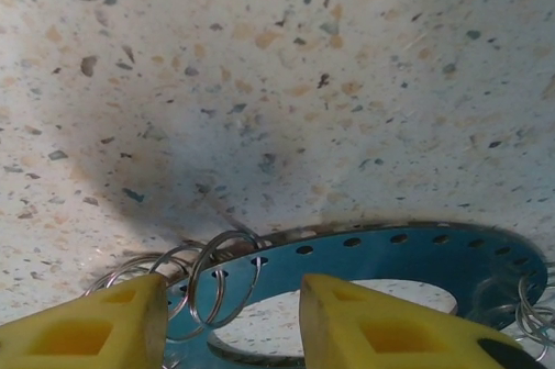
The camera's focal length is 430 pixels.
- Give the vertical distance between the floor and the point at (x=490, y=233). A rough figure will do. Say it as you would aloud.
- Zero centimetres
